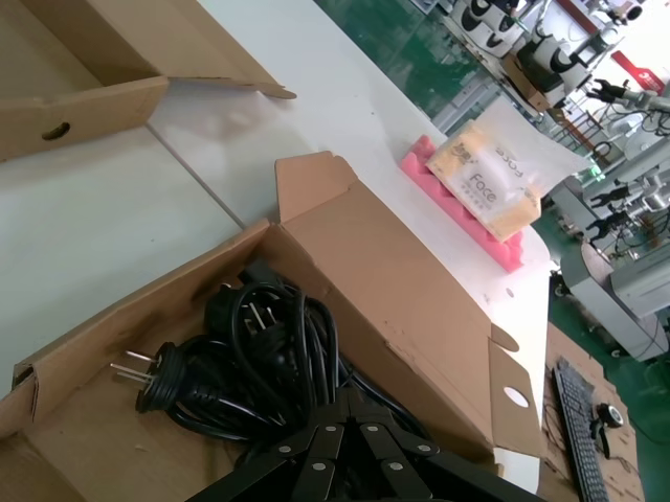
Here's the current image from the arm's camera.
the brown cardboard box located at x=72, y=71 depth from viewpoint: 34 cm
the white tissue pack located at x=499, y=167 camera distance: 54 cm
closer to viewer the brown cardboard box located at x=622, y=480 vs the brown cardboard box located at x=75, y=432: The brown cardboard box located at x=75, y=432
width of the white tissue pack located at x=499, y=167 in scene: 14 cm
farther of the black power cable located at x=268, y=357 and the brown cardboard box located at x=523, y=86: The brown cardboard box
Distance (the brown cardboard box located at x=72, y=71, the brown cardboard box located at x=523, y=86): 169 cm
